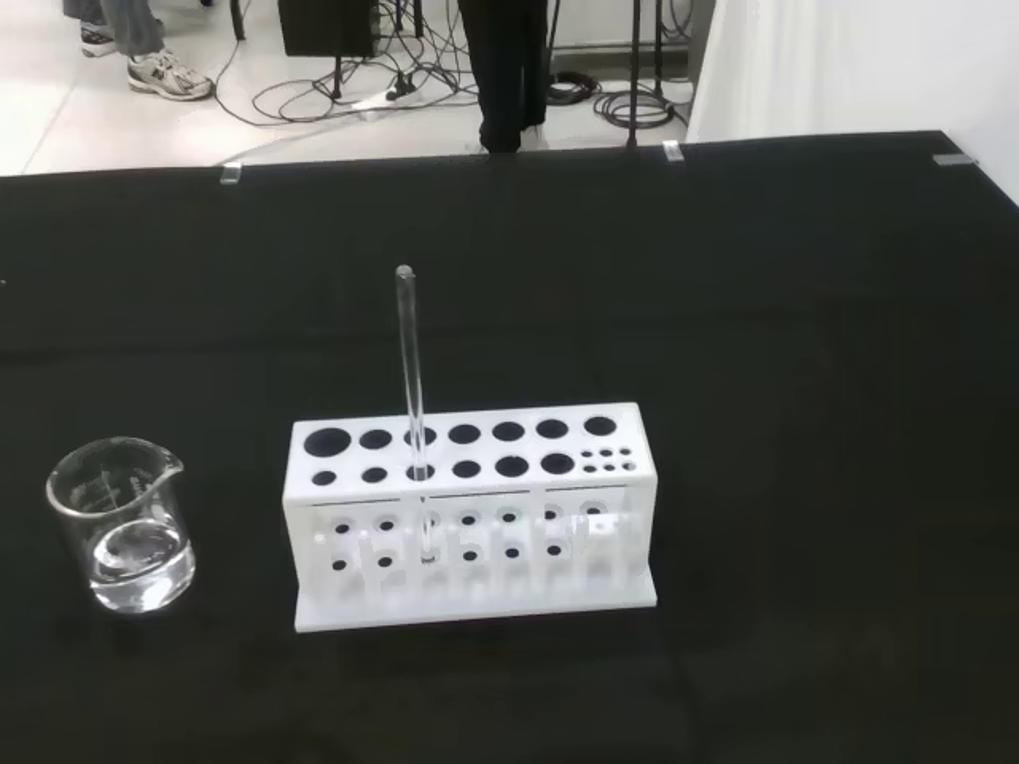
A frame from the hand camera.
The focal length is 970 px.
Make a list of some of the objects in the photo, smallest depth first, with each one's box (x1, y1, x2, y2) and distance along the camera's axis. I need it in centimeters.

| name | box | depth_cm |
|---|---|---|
| glass stirring rod | [396, 266, 436, 563] | 48.7 |
| white test tube rack | [283, 404, 658, 632] | 61.9 |
| glass beaker | [46, 438, 196, 613] | 63.2 |
| black cable | [592, 86, 686, 131] | 297.8 |
| gray sneaker | [127, 49, 213, 102] | 298.2 |
| black cable | [662, 0, 696, 41] | 302.8 |

